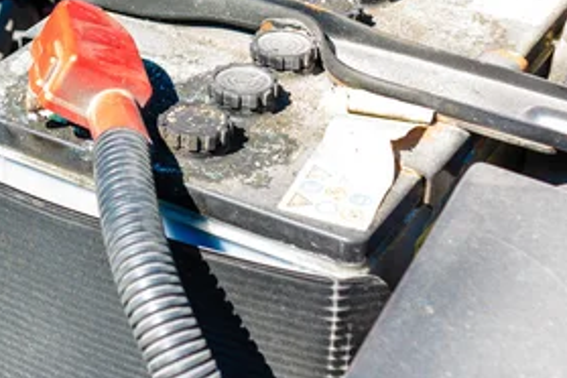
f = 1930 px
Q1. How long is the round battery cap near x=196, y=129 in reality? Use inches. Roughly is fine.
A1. 1 inch

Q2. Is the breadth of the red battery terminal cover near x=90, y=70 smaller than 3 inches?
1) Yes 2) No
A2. 1

